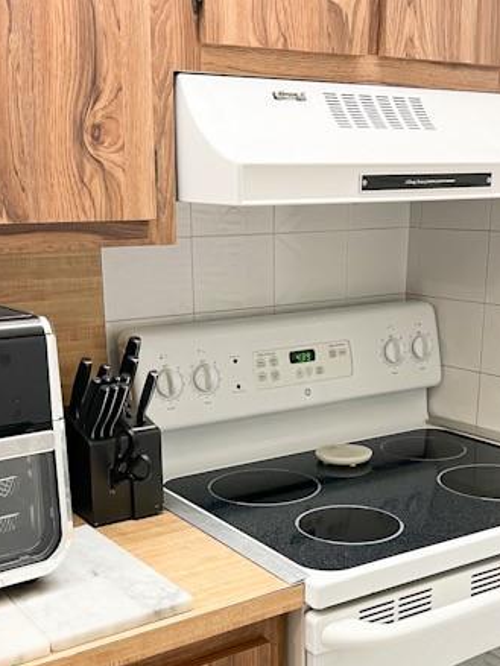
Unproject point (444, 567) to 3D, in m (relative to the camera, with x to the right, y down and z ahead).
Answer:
(0.30, 0.36, 1.40)

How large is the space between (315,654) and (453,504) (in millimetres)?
452

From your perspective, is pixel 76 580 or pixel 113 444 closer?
pixel 76 580

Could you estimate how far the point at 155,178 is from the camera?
1.47m

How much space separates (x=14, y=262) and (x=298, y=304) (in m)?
0.65

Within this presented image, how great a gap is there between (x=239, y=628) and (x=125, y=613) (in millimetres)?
209

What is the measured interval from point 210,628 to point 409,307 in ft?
3.53

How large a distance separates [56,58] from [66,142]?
0.37ft

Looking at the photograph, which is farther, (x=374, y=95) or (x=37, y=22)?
(x=374, y=95)

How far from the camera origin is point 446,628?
4.60 ft

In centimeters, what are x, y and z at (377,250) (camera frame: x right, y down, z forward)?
(29, -19, 213)

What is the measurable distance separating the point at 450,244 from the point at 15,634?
134 centimetres

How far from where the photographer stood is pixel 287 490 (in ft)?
5.59

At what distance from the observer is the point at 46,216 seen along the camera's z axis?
1363mm

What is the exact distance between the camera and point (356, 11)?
1.62 m

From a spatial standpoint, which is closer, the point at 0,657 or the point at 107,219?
the point at 0,657

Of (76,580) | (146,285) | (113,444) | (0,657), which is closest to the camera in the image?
(0,657)

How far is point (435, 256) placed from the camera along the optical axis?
2116 mm

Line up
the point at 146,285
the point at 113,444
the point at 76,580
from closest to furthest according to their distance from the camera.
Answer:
the point at 76,580 → the point at 113,444 → the point at 146,285

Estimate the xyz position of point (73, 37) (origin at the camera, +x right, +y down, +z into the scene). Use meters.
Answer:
(-0.25, -0.42, 1.36)

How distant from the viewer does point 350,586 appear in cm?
130

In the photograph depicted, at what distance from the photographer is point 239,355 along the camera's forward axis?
6.06ft

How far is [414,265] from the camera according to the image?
2.18 meters
